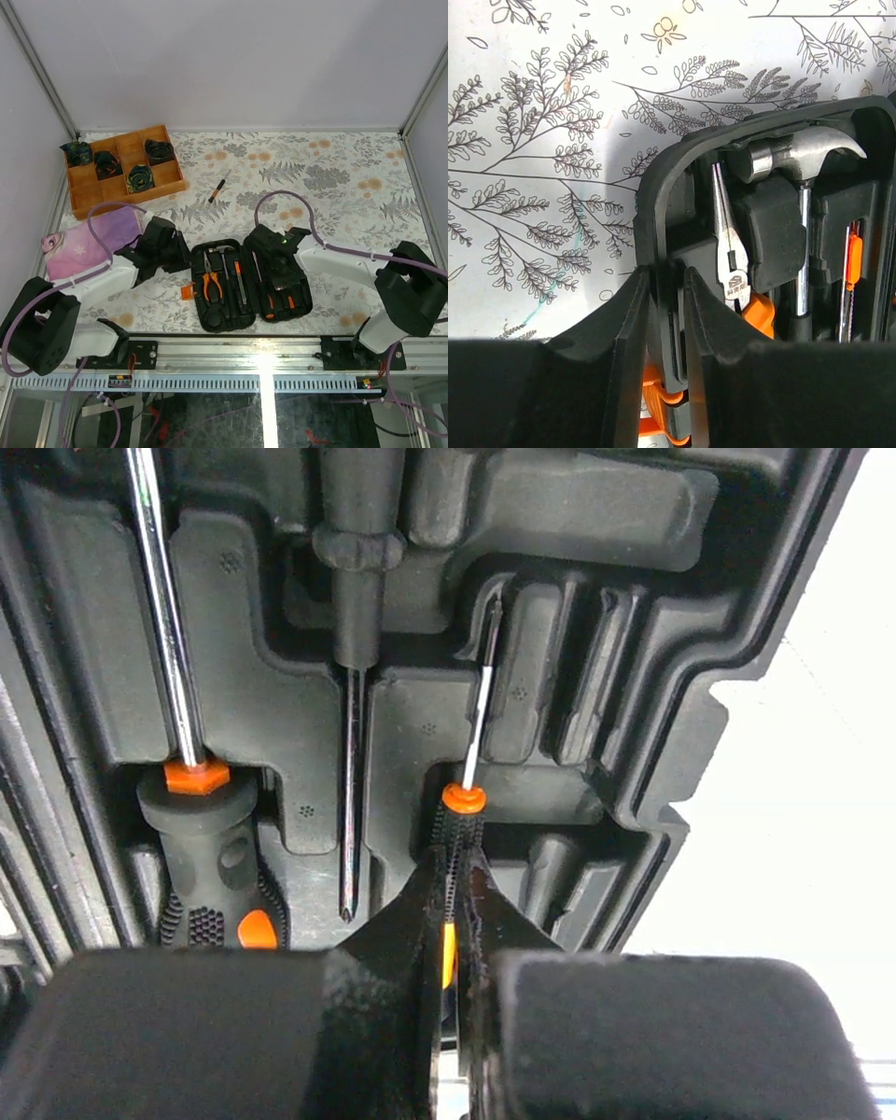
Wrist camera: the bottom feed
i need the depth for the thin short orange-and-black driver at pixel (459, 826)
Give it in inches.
About 4.9in.
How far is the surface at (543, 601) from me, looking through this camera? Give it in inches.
About 3.9in.
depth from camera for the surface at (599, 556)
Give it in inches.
About 4.2in.
